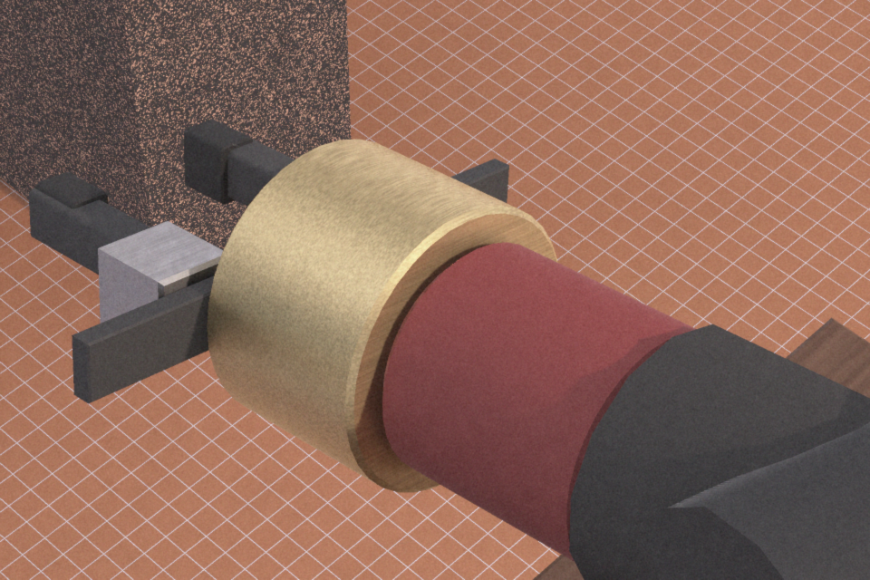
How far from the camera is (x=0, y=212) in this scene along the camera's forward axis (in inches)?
77.05

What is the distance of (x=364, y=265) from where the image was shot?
0.503 meters

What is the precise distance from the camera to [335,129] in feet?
6.352

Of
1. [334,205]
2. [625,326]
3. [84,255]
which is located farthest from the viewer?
[84,255]

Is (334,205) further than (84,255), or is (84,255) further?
(84,255)

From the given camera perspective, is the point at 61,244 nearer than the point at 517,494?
No

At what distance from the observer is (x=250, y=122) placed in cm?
184.1

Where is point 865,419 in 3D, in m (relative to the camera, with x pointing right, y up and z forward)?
(0.082, -0.025, 0.450)

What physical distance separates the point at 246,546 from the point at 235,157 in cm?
116.4

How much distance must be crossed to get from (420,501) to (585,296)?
4.192 ft

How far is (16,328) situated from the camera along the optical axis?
187.3 cm

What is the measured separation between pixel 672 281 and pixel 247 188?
1.336m

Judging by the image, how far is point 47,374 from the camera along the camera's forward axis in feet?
6.041

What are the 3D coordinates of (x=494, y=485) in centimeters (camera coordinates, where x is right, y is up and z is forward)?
(1.2, -4.0, 48.9)

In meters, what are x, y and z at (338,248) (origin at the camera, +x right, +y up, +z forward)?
(-0.021, 0.009, 0.509)

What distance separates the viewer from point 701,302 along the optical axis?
1893 millimetres

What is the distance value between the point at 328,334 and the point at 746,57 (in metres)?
1.623

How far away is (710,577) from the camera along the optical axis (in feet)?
1.426

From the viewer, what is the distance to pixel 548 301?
0.492 meters

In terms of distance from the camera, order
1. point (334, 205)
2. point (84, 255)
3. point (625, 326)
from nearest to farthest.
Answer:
point (625, 326) → point (334, 205) → point (84, 255)

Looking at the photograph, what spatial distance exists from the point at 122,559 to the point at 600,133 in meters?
0.577

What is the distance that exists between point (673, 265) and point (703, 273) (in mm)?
25

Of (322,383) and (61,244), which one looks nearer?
(322,383)
